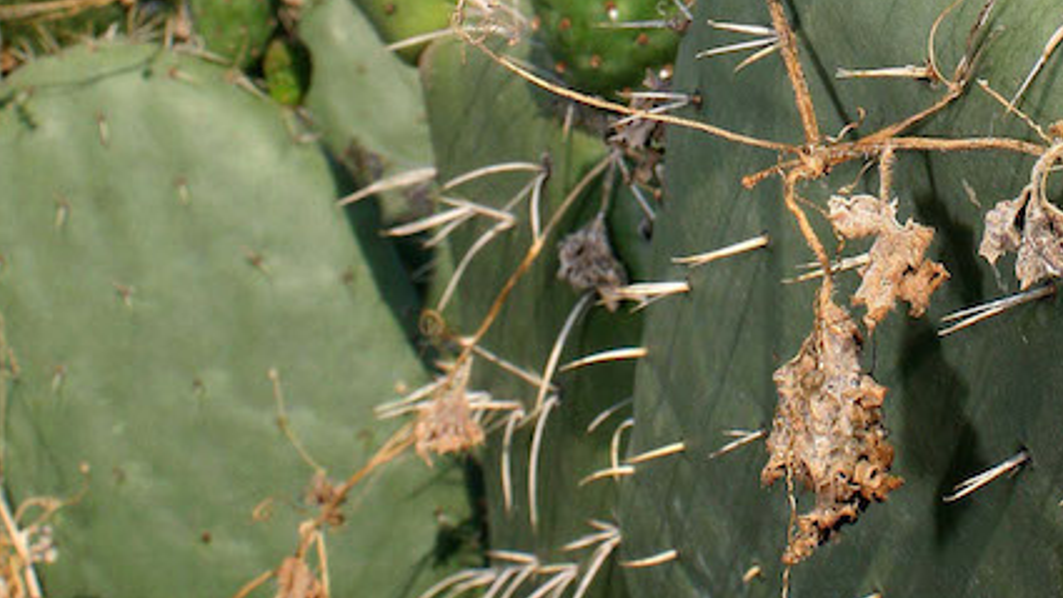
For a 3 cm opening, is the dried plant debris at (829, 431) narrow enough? yes
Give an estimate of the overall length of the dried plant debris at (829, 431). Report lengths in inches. Somewhere around 1.6 in.
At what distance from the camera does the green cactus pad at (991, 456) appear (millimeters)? Close to 440 mm.
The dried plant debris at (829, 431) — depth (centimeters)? 42.5 cm.
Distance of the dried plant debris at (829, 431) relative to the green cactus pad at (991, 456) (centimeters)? It's about 3.0 cm.
